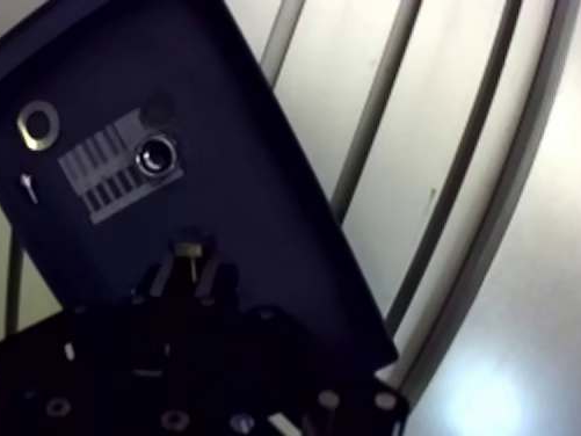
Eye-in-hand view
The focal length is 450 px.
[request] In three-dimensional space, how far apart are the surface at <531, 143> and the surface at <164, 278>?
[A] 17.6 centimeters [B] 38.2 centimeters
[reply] [A] 17.6 centimeters
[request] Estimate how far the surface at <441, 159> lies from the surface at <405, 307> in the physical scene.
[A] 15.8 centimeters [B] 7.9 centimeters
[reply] [B] 7.9 centimeters
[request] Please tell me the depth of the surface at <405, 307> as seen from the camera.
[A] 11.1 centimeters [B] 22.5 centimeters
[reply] [B] 22.5 centimeters
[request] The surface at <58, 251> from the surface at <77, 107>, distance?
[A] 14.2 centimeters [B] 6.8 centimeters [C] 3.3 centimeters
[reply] [B] 6.8 centimeters
